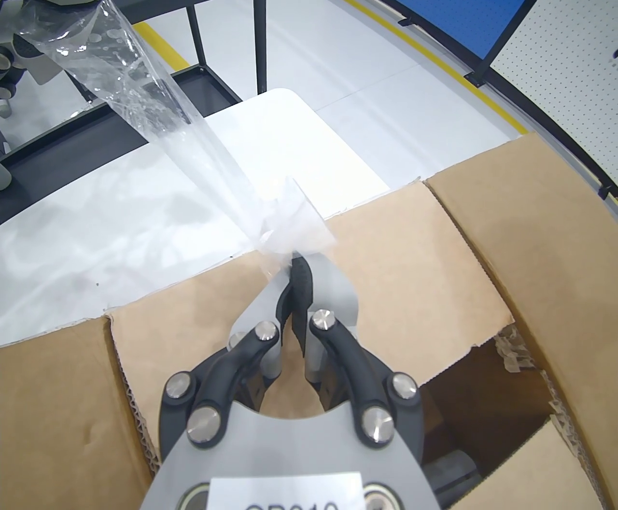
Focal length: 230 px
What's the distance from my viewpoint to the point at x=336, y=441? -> around 2.3 inches
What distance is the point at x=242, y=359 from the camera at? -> around 2.9 inches
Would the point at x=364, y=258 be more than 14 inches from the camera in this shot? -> no
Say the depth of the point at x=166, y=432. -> around 2.4 inches
